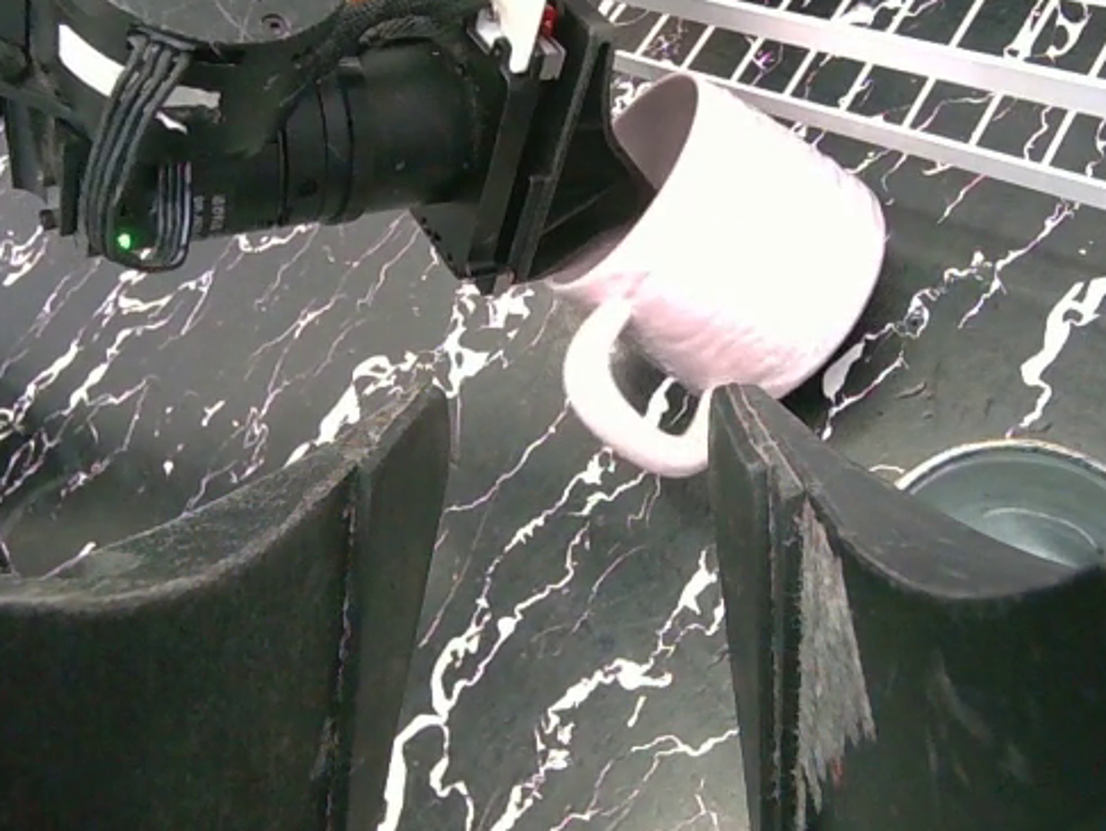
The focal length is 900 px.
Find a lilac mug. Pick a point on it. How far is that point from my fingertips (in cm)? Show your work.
Where the fingertips would meet: at (578, 398), depth ≈ 14.9 cm
Lilac mug: at (745, 276), depth ≈ 30.0 cm
Forward = object depth − fingertip depth = 30.0 − 14.9 = 15.1 cm
Right of the fingertips ≈ 4.7 cm
Down from the fingertips ≈ -2.4 cm
Total distance = √(forward² + right² + down²) = √(15.1² + 4.7² + (-2.4)²) = 16.0 cm
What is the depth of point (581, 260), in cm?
32.5
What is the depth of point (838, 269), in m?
0.31
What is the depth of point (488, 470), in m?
0.39
